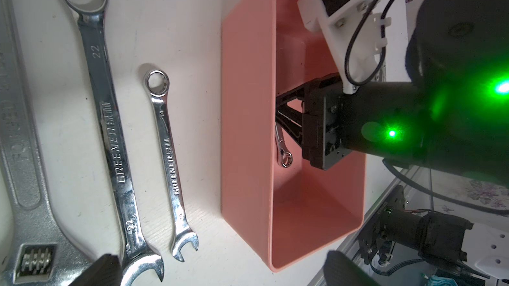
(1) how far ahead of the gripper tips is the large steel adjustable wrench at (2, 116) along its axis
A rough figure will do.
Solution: 3 inches forward.
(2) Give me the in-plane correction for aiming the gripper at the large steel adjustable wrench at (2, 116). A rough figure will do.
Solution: Translate 6 inches left and 1 inch up.
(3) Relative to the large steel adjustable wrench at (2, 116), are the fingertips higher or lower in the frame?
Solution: In the frame, the fingertips appear lower than the large steel adjustable wrench at (2, 116).
